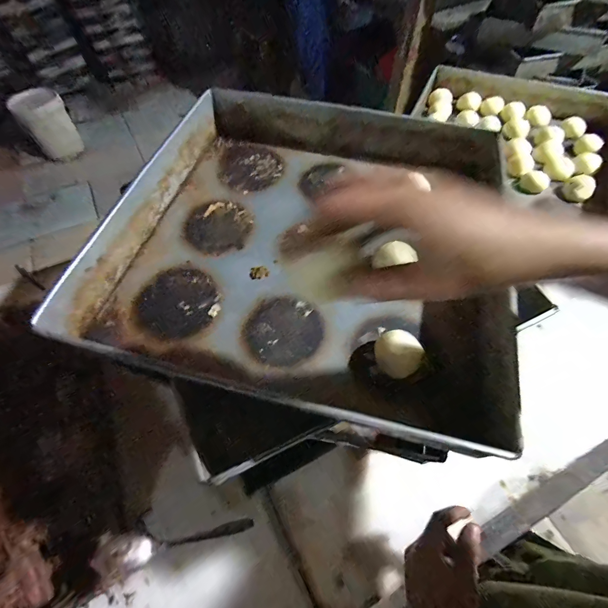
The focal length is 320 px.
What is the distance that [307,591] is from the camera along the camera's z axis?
0.390 meters

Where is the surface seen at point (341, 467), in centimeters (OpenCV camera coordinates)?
(5.3, 23.0, 44.8)

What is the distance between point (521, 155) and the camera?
658mm

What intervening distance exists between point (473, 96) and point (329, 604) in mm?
991

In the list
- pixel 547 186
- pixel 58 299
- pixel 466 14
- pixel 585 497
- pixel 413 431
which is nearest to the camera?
pixel 413 431

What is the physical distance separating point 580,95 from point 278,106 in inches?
27.90

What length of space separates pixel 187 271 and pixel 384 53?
2024mm

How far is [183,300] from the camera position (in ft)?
1.160

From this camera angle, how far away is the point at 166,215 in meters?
0.415

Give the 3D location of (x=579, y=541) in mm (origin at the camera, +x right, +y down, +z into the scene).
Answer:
(1049, 903, 1210)

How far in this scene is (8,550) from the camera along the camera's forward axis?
1.212 ft

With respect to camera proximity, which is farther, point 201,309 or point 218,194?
point 218,194

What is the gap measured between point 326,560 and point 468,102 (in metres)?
0.950

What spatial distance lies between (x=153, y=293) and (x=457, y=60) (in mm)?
1929

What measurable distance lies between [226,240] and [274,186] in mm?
113

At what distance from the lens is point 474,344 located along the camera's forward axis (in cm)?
29.1

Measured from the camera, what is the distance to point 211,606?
0.382 m

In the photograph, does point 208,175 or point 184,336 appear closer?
point 184,336

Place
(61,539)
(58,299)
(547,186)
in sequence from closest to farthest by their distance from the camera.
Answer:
(58,299), (61,539), (547,186)

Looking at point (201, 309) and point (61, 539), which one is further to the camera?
point (61, 539)

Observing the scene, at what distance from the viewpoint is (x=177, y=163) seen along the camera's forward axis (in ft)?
1.390

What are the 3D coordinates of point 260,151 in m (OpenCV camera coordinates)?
(-0.066, -0.234, 0.486)

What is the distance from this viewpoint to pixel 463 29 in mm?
1483
